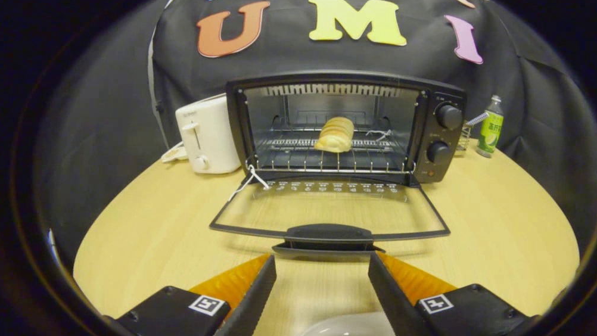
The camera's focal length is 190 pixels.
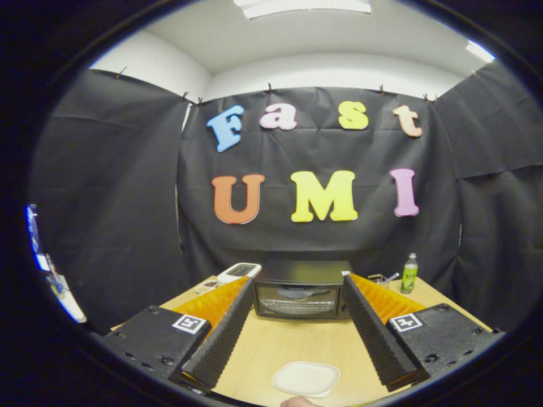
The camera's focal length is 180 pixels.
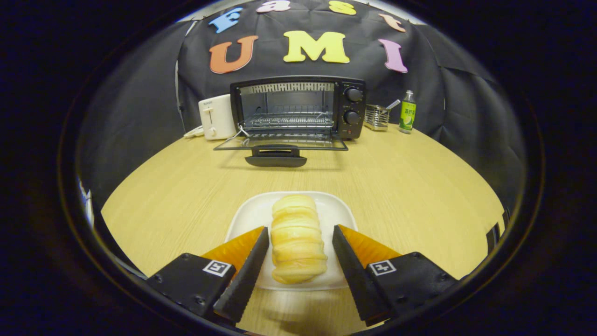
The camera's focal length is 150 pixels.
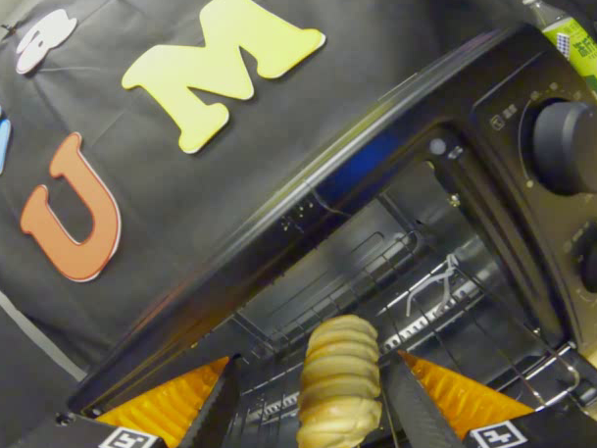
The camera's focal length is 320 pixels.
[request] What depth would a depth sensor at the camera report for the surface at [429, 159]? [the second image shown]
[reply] 0.772 meters
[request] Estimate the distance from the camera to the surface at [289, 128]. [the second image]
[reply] 1.009 meters
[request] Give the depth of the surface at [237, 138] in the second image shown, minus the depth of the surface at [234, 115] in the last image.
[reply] 0.582 meters
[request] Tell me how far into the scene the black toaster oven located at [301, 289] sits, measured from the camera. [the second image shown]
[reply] 0.466 meters
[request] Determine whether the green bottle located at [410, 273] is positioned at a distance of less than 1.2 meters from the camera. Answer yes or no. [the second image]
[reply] yes
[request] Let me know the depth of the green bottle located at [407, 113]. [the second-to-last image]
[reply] 0.429 meters
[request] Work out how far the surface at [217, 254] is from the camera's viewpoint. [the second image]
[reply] 0.948 meters
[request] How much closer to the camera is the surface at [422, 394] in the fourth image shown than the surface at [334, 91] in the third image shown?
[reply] 0.196 meters
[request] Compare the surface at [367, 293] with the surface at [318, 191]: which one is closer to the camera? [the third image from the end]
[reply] the surface at [367, 293]
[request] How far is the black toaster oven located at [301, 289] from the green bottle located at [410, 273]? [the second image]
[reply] 0.459 meters
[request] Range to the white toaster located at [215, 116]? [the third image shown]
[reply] 0.352 meters
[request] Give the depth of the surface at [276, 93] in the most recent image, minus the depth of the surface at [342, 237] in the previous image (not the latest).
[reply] 0.359 meters
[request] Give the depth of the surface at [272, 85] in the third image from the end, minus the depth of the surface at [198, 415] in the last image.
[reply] 1.022 meters
